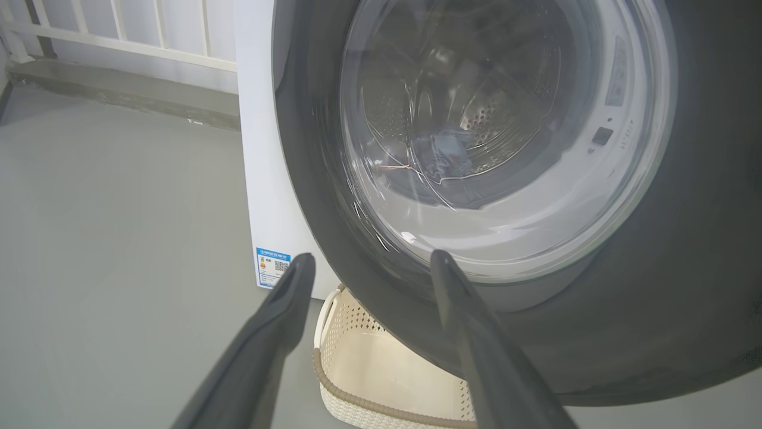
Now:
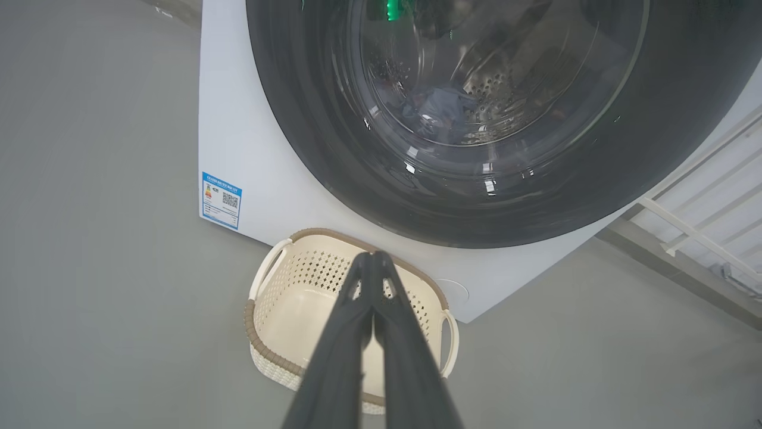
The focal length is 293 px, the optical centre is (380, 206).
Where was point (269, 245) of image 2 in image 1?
[321, 299]
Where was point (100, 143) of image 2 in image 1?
[166, 241]
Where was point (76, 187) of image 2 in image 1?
[154, 282]
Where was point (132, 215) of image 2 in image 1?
[202, 296]
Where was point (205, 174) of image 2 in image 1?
[258, 249]
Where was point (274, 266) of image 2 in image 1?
[329, 316]
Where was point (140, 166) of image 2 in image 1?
[200, 253]
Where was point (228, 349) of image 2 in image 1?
[303, 399]
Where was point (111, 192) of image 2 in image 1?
[182, 280]
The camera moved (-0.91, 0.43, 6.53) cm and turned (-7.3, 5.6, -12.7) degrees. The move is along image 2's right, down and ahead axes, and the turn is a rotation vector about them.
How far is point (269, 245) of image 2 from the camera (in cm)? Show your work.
In image 1: (321, 299)
Lens distortion: small
Corrected for the turn = (321, 299) rotated by (7.3, -5.6, 12.7) degrees = (278, 243)
Disparity in x = 278 - 269 = 9 px, too small to triangulate
Depth ≈ 56.5 cm
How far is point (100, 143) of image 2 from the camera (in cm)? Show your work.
In image 1: (166, 241)
Lens distortion: too large to triangulate
Depth ≈ 55.2 cm
